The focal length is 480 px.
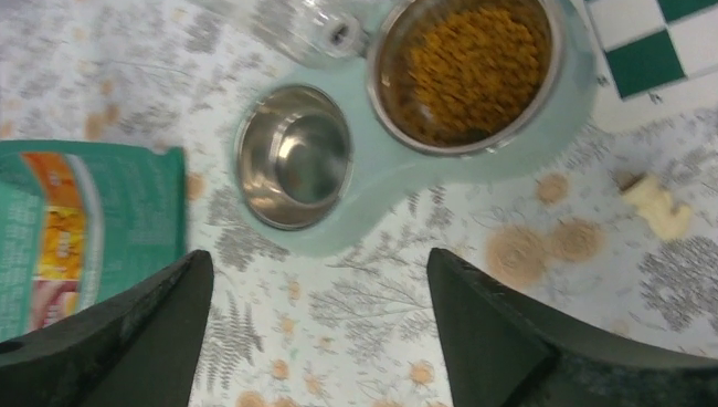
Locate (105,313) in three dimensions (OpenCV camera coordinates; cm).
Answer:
(-5.0, 2.2, 9.0)

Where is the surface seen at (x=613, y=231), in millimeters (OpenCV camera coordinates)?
(169, 19, 331)

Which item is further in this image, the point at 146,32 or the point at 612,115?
the point at 146,32

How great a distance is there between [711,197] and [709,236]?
24mm

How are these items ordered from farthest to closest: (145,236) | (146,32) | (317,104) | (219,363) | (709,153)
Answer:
(146,32) → (219,363) → (145,236) → (317,104) → (709,153)

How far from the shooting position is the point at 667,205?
308 mm

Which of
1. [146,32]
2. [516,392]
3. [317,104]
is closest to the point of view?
[516,392]

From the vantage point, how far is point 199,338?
0.437ft

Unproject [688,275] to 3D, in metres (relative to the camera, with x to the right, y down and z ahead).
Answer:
(0.205, 0.045, 0.312)

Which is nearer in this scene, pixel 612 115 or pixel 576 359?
pixel 576 359

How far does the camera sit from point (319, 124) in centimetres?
40.7

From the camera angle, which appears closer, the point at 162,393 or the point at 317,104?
the point at 162,393

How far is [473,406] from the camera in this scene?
4.39 inches

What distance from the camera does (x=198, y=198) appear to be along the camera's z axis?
1.652 feet

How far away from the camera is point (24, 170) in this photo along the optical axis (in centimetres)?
34.6

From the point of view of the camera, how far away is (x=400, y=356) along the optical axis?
39.4 centimetres

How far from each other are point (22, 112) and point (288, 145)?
51.7 cm

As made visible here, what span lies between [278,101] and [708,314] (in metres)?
0.33

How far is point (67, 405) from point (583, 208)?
0.34 meters

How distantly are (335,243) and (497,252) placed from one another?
5.19 inches

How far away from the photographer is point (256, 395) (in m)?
0.46

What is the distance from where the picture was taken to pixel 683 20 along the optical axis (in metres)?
0.32

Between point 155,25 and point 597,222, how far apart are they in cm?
50.9
